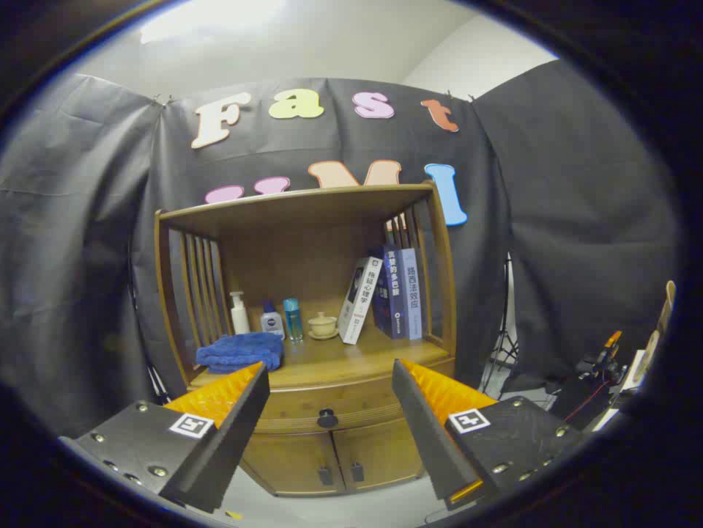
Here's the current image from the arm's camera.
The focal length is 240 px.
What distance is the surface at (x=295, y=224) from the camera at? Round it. around 65 centimeters
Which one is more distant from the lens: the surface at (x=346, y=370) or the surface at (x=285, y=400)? the surface at (x=346, y=370)
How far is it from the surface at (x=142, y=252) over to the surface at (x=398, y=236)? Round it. around 87 centimeters
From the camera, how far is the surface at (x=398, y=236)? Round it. around 67 centimeters
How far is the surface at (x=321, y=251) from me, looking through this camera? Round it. around 76 centimeters
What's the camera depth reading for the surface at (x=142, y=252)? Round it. around 61 centimeters
